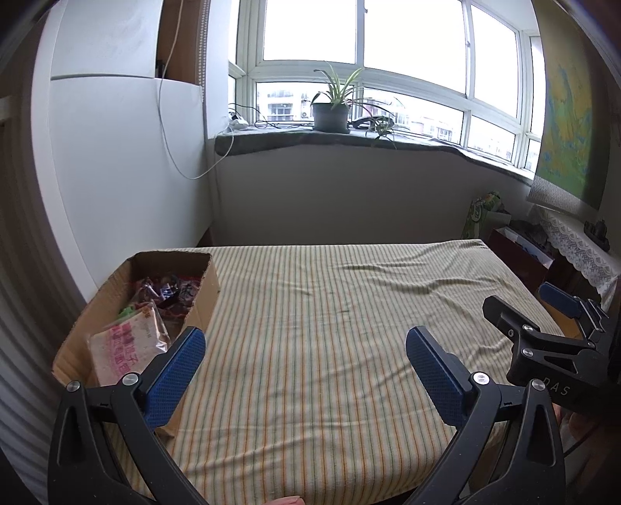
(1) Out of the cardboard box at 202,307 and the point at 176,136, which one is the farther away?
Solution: Probably the point at 176,136.
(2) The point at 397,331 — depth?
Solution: 301 mm from the camera.
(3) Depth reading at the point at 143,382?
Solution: Roughly 62 mm.
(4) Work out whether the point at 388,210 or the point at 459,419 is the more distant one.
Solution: The point at 388,210 is deeper.
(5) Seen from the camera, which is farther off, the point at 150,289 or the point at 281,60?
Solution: The farther one is the point at 281,60.
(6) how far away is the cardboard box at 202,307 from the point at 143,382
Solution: It comes to 229 mm.
